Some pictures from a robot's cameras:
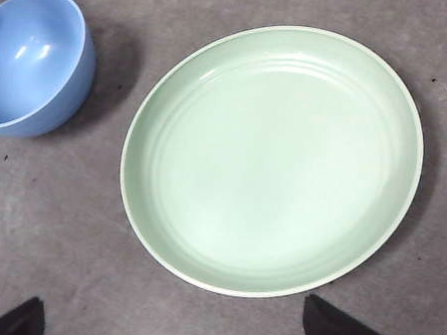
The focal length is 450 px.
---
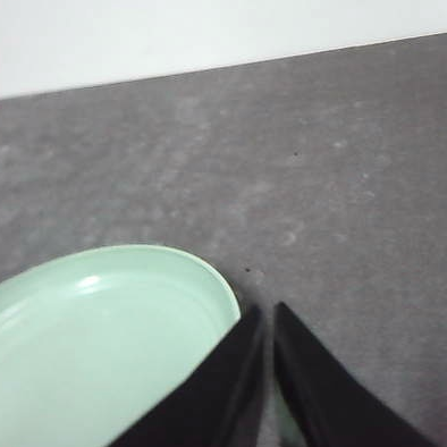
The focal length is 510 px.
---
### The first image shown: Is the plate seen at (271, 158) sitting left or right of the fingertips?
Right

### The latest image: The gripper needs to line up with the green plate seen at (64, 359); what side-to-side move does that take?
Left: 11.8 cm

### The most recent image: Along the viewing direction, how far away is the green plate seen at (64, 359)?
~29.9 cm

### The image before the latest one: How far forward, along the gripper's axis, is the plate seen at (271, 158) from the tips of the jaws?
~20.8 cm

